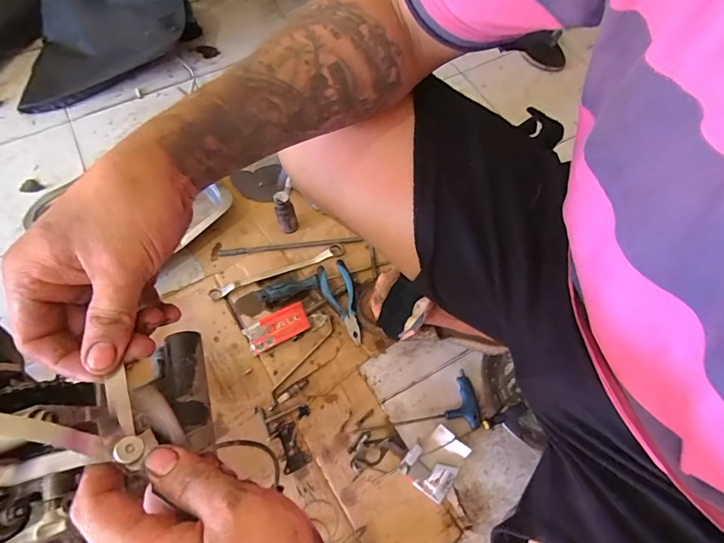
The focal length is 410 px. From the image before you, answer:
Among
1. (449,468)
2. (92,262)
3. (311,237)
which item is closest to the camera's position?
(92,262)

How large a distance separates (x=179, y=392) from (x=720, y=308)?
0.429 meters

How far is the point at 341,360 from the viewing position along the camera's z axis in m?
0.722

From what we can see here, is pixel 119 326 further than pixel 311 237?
No

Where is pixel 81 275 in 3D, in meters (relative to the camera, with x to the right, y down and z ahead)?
(-0.150, 0.002, 0.219)

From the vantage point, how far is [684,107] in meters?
0.205

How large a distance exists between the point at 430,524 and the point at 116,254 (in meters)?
0.609

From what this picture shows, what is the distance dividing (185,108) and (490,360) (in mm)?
637

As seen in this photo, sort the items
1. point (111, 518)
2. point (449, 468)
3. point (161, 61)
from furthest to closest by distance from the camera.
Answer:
point (161, 61) > point (449, 468) > point (111, 518)

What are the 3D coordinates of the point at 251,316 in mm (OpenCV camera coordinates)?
(-203, 82, 756)

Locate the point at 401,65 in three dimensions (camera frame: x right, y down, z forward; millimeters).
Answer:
(31, -164, 326)

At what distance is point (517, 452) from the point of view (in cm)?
66.5

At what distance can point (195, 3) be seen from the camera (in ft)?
4.036

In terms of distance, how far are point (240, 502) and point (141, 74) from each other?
1171 mm

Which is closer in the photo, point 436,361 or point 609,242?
point 609,242

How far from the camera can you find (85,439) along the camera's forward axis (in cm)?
20.1

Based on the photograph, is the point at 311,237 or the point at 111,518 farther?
the point at 311,237

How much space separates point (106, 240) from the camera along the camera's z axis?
205 mm

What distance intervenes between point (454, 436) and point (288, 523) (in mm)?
532

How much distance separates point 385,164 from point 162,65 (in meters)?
0.959

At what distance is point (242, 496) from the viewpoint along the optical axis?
180mm

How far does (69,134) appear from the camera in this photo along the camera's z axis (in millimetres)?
969

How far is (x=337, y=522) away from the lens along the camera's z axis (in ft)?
2.026
